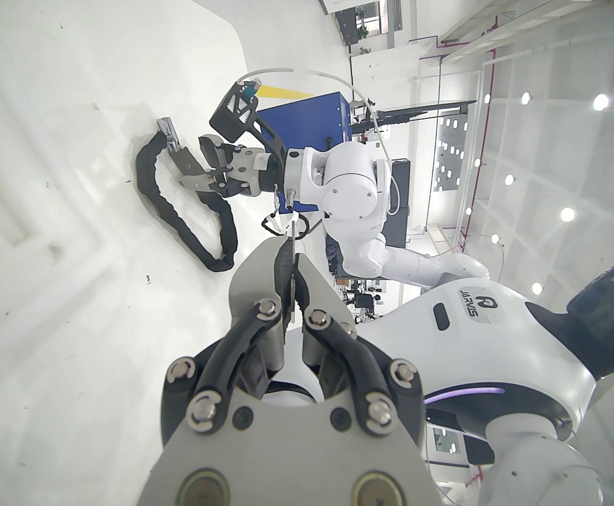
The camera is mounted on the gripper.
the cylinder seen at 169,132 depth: 1.1 ft
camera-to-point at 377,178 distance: 1.0 ft
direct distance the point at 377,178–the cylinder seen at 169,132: 1.0 ft
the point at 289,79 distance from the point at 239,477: 10.9 ft
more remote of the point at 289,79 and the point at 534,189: The point at 534,189
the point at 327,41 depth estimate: 14.4 ft
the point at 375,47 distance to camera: 18.1 ft
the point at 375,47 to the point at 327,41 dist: 6.8 ft
